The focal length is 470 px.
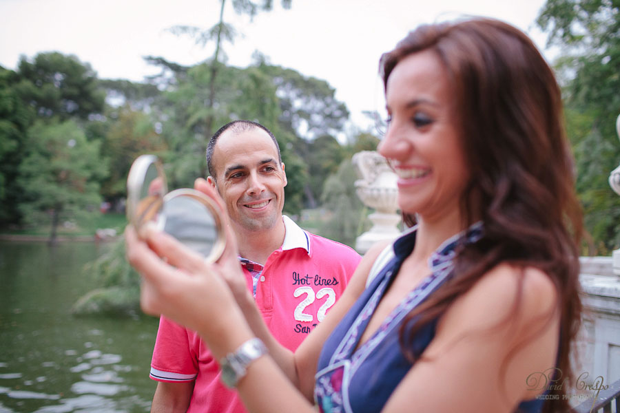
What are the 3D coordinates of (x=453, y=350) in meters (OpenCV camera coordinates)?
(0.29, 0.29, 0.95)

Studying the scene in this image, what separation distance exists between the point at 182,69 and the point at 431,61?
16.8 meters

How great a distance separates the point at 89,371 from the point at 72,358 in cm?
77

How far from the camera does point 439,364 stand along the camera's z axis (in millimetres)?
949

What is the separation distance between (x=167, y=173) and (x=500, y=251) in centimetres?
1205

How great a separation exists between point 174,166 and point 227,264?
11382mm

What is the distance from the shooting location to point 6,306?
473 inches

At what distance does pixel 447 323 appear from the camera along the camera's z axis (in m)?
1.00

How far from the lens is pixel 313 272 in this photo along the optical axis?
8.09ft

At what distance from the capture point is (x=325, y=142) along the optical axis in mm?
42875

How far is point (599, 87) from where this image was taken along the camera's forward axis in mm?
9938

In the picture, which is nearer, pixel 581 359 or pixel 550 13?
pixel 581 359

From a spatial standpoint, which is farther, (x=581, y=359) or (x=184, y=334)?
(x=184, y=334)

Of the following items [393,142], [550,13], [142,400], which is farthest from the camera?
[550,13]

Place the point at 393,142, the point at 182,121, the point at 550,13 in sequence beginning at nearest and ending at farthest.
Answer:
1. the point at 393,142
2. the point at 550,13
3. the point at 182,121

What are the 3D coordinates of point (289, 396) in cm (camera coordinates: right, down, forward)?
(-4, 42, 101)

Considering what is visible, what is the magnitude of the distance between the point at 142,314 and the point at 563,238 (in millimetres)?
12031

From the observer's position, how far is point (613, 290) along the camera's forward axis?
2809 millimetres

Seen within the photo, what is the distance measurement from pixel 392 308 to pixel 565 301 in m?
0.40

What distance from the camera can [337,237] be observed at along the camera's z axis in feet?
60.6

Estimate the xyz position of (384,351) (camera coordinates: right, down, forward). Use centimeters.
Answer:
(17, 33, 105)

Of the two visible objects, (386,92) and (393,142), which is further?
(386,92)

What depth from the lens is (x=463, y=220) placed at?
44.4 inches
